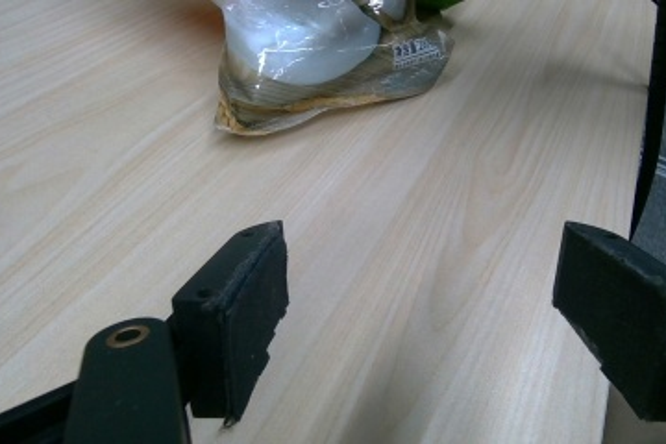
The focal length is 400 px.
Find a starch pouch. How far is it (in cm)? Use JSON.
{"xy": [328, 54], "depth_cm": 20.1}
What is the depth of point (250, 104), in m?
0.191
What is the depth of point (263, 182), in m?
0.187
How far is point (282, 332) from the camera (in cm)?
14.8
